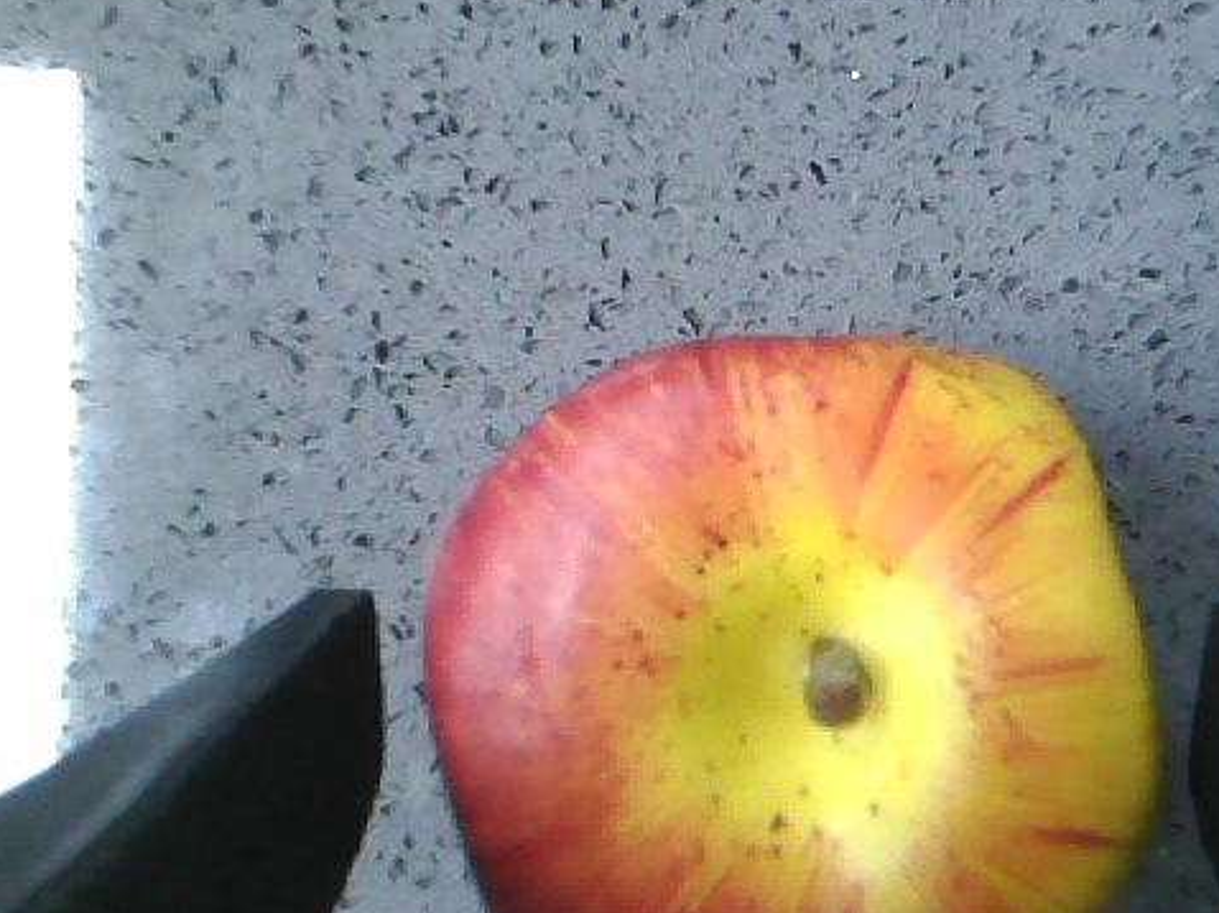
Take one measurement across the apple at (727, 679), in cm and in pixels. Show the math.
Physical span ≈ 5.9 cm
Endpoints: (427, 679), (1148, 679)
Span in the image = 1148 − 427 = 721 px
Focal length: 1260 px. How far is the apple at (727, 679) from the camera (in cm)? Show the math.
Depth = focal length × physical span / span in the image = 1260 × 5.9 / 721 = 10.3 cm
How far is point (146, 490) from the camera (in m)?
0.161
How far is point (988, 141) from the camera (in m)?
0.169
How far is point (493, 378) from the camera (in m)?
0.164
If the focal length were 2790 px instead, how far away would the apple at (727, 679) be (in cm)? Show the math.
Depth = focal length × physical span / span in the image = 2790 × 5.9 / 721 = 22.8 cm
